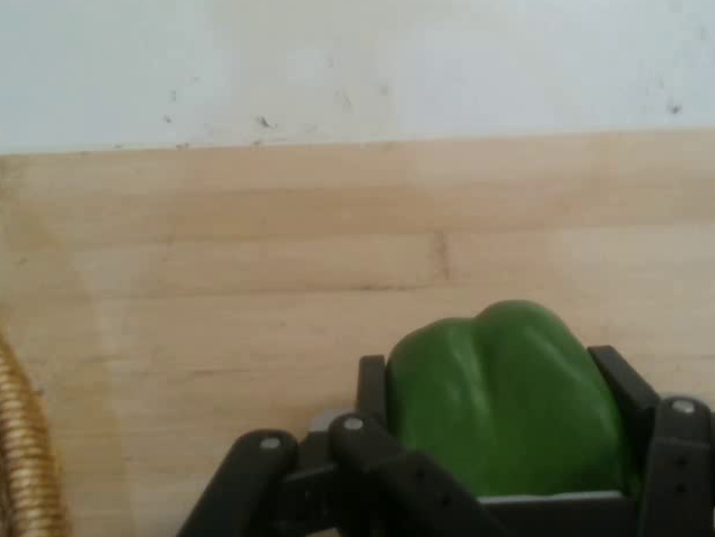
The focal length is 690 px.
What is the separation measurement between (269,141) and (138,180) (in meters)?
0.060

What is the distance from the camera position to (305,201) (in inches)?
11.55

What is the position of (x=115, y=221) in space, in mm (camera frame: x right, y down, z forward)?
(-100, -19, 291)

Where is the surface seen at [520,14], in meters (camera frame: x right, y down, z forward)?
(0.081, -0.126, 0.346)

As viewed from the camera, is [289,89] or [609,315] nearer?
[609,315]

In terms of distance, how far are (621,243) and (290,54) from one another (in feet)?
0.576

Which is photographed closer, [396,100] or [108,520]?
[108,520]

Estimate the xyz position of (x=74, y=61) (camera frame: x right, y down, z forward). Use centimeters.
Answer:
(-13.5, -9.9, 33.7)

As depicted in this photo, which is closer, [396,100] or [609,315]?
[609,315]

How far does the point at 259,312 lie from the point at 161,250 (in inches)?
1.94

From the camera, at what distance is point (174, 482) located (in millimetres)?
252

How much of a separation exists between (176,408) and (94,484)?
3.8 centimetres

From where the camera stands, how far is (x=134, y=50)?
33.9cm

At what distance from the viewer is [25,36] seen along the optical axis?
34.3 cm

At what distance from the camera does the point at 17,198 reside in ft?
0.976

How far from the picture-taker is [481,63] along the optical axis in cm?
33.5

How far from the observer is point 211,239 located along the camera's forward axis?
0.940ft

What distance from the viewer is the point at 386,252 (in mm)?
284

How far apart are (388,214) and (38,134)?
16.5 cm

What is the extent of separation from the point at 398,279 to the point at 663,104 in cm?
15.6

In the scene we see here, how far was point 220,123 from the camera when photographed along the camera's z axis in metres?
0.322
